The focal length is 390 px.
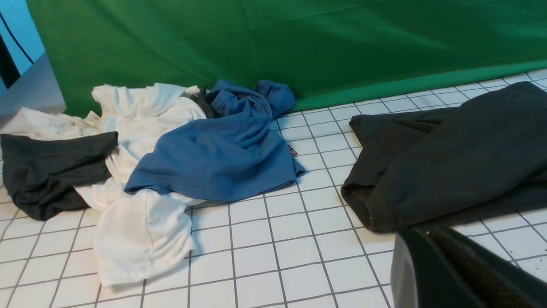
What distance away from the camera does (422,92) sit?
71.1 cm

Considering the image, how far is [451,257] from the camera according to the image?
97mm

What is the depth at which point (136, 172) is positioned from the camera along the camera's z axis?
1.650 ft

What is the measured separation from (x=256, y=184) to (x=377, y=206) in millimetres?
170

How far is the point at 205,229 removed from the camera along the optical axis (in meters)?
0.49

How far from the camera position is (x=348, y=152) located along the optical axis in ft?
1.94

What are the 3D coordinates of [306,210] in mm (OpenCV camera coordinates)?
(42, 67, 497)

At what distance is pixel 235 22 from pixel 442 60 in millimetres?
373

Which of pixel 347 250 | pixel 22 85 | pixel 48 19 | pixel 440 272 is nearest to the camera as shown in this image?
pixel 440 272

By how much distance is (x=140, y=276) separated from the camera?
0.42 m

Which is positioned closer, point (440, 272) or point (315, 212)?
point (440, 272)

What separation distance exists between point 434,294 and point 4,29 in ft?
3.92

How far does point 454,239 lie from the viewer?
0.10 metres

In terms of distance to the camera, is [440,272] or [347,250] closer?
[440,272]

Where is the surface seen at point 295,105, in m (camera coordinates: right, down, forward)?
(0.040, -0.096, 0.702)

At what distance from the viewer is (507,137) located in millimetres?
495

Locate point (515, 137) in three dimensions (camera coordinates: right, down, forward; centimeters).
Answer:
(30.7, -2.7, 49.5)

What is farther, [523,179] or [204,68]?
[204,68]

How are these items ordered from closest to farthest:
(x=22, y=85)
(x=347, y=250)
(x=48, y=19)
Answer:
(x=347, y=250) < (x=48, y=19) < (x=22, y=85)

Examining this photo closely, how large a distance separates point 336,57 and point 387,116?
0.14m

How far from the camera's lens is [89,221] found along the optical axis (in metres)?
0.52

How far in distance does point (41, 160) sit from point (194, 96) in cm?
24.1

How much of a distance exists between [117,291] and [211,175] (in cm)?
17.0
